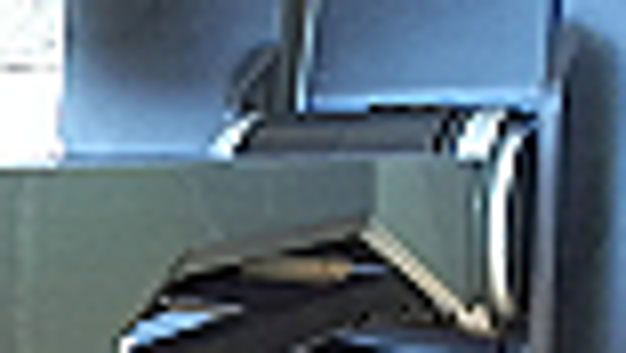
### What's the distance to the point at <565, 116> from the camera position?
Estimated at 41.3 centimetres.

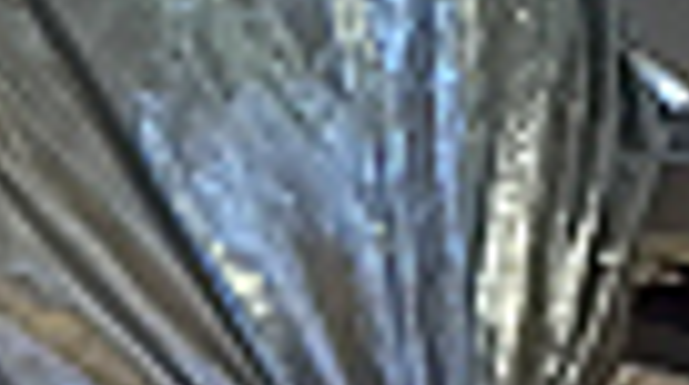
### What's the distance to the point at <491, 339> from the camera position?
Estimated at 13.8 centimetres.

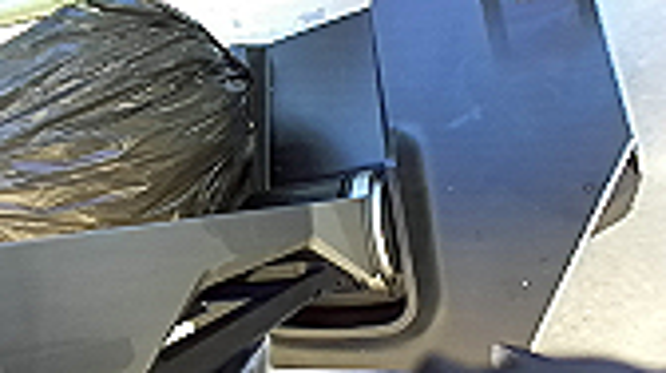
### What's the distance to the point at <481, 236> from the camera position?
Estimated at 36.2 centimetres.

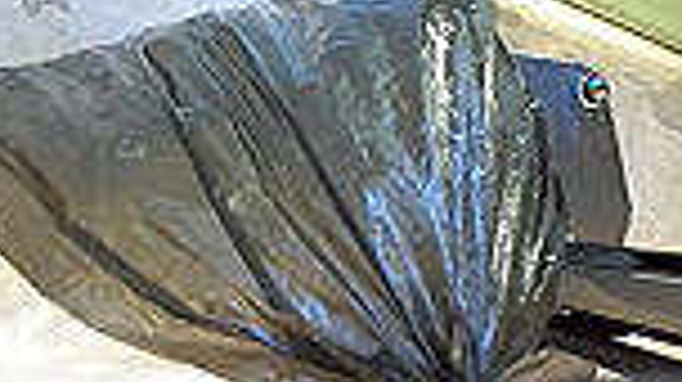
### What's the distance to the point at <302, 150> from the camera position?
Estimated at 14.5 centimetres.

